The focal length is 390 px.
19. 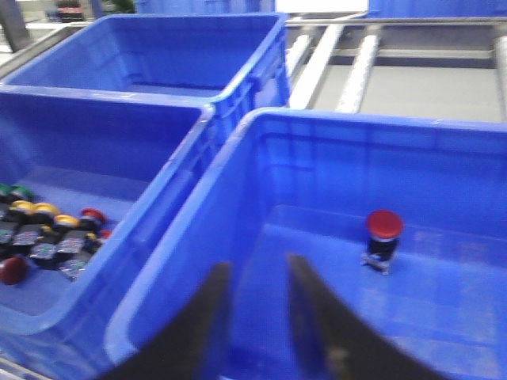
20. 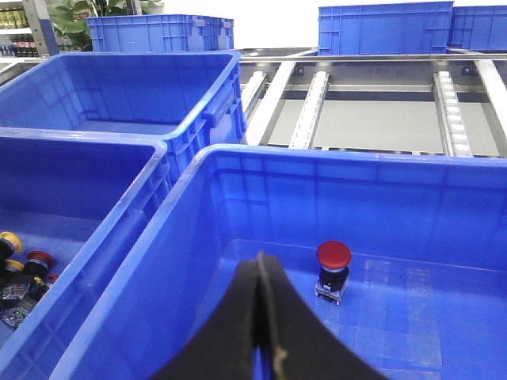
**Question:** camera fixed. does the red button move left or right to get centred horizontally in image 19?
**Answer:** left

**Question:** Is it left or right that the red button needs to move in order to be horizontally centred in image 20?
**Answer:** left

